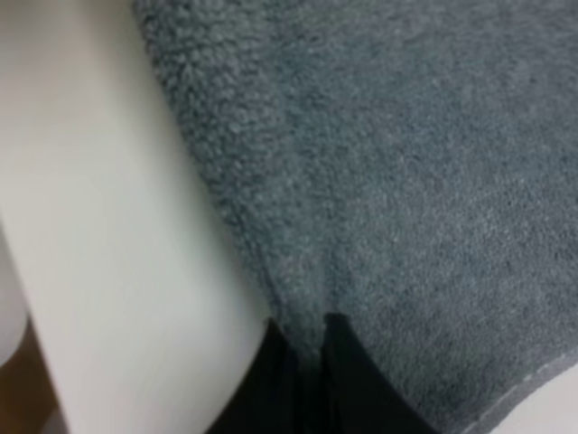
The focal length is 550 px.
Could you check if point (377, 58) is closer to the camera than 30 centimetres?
Yes.
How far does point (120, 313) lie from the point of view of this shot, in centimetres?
18.4
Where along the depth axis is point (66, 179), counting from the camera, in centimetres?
17.2
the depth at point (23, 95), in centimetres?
16.6
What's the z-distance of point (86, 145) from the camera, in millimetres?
170
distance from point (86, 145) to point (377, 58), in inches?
3.7
